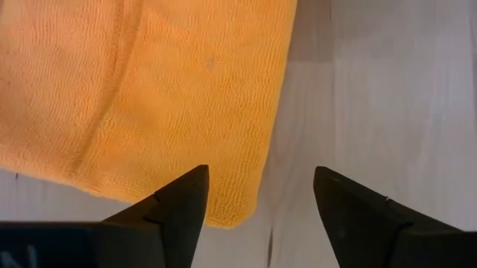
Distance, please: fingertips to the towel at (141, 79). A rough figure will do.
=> 10 cm
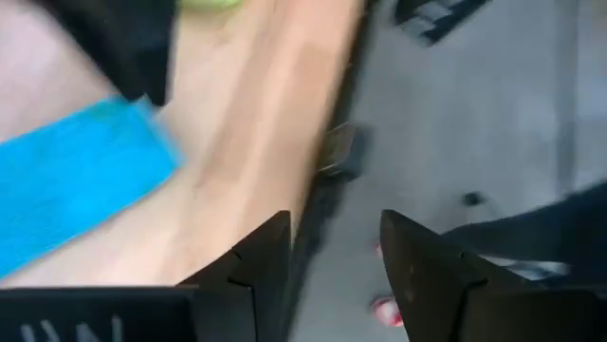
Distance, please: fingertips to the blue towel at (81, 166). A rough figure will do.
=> 23 cm
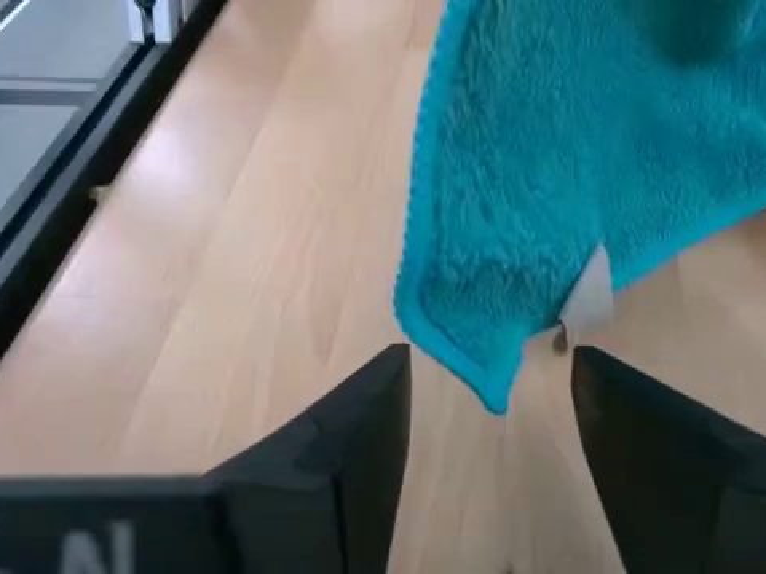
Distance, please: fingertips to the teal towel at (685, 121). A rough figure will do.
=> 10 cm
